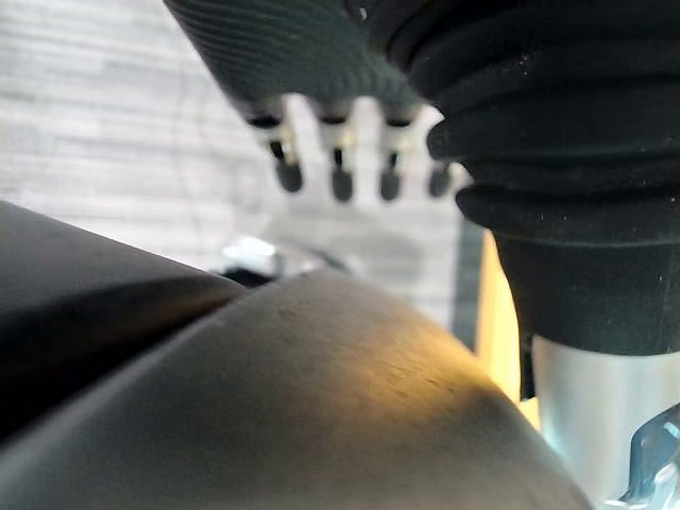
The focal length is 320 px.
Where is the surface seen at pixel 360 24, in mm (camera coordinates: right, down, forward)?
(2, -46, 63)

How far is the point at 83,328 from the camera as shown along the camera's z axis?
0.067m

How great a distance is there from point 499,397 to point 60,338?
98 mm

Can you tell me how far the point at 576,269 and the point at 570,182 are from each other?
0.021 m

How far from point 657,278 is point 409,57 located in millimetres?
63

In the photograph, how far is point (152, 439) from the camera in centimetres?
4.9

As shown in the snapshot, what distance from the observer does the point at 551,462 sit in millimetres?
77

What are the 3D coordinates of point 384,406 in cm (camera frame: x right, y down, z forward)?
(0.6, 2.5, 5.7)

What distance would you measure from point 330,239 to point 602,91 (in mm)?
602

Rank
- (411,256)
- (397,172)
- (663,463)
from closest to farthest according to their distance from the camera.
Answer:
1. (663,463)
2. (397,172)
3. (411,256)

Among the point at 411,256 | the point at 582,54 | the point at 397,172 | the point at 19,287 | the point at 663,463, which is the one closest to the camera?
the point at 582,54

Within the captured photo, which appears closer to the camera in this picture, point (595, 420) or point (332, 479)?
point (332, 479)

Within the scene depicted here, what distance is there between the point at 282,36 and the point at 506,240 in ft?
0.227

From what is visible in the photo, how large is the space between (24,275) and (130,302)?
21mm

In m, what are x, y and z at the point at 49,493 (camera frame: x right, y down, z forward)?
(-0.040, 0.031, 0.042)

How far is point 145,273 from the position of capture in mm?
87

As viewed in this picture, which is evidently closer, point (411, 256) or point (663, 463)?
point (663, 463)

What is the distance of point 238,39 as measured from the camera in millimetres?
72

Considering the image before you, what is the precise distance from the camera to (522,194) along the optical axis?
0.213ft

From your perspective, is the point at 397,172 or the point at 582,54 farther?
the point at 397,172

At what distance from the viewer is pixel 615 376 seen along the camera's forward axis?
0.229ft

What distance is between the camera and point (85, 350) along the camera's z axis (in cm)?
6.6

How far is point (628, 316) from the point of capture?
0.213ft
